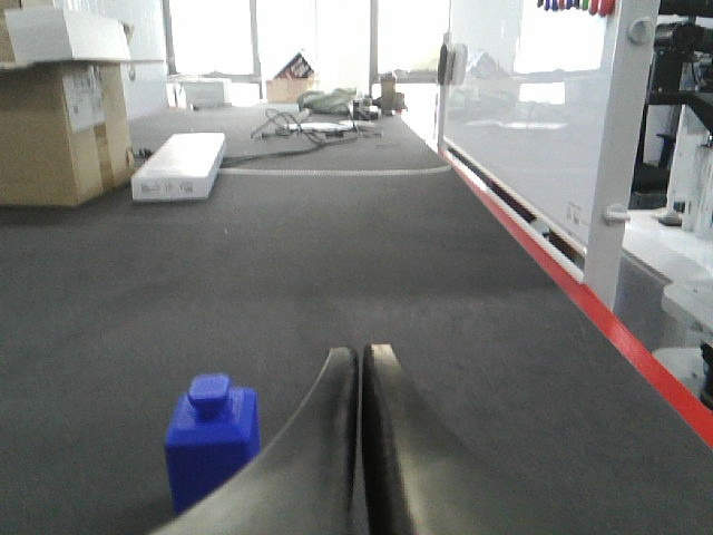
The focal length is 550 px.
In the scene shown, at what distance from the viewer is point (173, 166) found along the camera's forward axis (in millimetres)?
1122

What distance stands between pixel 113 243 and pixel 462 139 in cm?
97.2

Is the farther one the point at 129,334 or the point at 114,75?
the point at 114,75

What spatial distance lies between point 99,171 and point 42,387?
70.3 centimetres

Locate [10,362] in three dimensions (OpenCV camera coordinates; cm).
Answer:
(-30.9, 10.1, 49.6)

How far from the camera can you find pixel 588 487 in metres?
0.352

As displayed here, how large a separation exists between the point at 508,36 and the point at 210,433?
3.293 feet

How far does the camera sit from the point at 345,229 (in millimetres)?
886

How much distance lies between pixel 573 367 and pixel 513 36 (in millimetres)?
764

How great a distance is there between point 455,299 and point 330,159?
0.923 meters

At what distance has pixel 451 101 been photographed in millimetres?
1637

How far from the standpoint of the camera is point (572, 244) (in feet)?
2.417

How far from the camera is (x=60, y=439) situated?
39.6 cm

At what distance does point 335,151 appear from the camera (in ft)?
5.312

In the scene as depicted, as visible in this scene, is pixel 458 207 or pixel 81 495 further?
pixel 458 207

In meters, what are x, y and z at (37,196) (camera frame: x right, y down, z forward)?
(-0.568, -0.095, 0.989)

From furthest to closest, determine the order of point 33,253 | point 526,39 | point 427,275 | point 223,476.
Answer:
point 526,39 > point 33,253 > point 427,275 > point 223,476

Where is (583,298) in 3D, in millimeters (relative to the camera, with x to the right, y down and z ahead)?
(257, 55, 630)

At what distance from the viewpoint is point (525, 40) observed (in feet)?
3.196

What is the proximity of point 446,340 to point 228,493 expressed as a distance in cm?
47.7

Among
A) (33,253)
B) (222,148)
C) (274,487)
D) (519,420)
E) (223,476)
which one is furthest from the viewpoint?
(222,148)

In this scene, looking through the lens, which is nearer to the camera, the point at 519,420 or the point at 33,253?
the point at 519,420

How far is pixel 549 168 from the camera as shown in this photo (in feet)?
2.788
